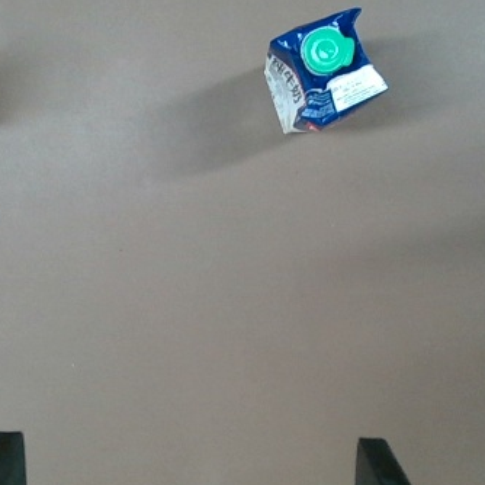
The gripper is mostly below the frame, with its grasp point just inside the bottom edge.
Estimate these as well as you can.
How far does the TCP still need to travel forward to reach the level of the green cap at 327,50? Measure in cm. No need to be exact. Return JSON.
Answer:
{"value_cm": 25}
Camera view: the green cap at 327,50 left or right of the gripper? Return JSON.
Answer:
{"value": "right"}
